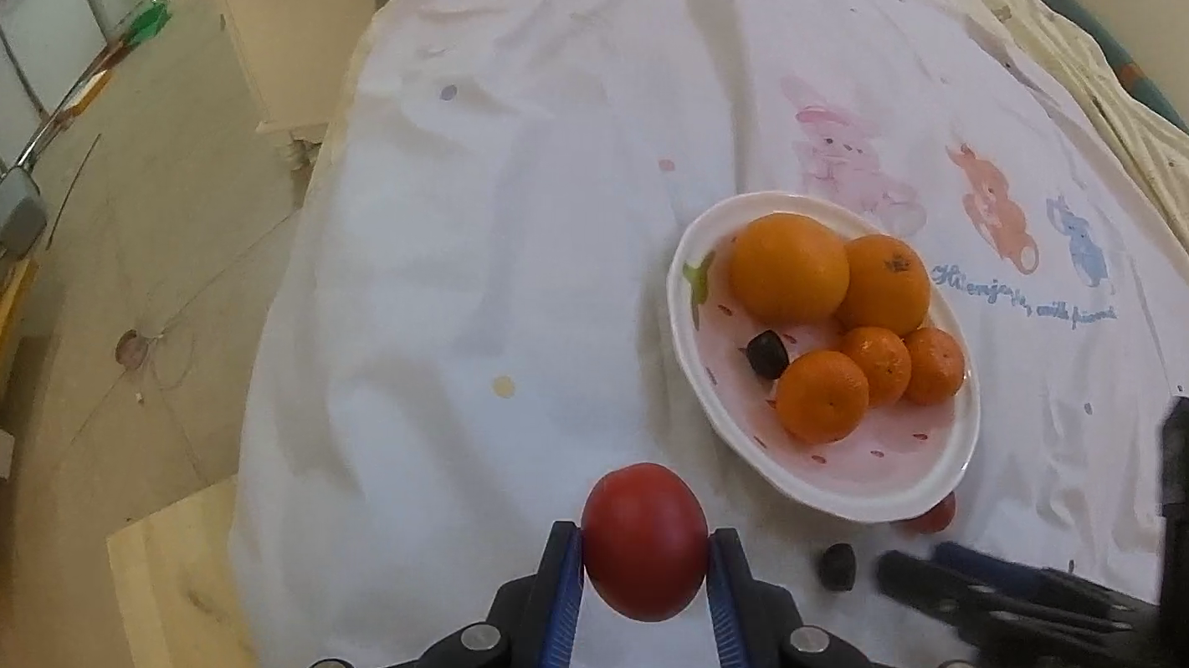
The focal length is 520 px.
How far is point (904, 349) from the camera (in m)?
0.247
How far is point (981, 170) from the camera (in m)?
0.377
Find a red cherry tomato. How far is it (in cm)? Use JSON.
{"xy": [646, 532], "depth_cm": 11.4}
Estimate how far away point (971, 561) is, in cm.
20.9
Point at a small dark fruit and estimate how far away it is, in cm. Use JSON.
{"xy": [766, 352], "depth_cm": 24.7}
